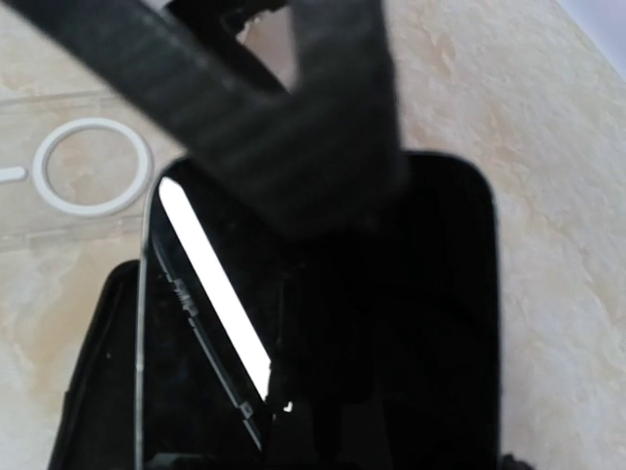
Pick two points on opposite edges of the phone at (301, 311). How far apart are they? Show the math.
Actual span ≈ 7.0 cm
Opposite edges: (139, 311), (498, 311)
Span in the image = 498 - 139 = 359 px
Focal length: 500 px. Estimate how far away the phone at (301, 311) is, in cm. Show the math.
Distance from the camera = focal length × actual span / span in the image = 500 × 7.0 / 359 = 9.7 cm
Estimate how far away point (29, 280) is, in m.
0.192
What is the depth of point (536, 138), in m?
0.329
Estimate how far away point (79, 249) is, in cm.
20.4
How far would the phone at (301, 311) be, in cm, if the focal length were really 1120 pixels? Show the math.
Distance from the camera = focal length × actual span / span in the image = 1120 × 7.0 / 359 = 21.8 cm
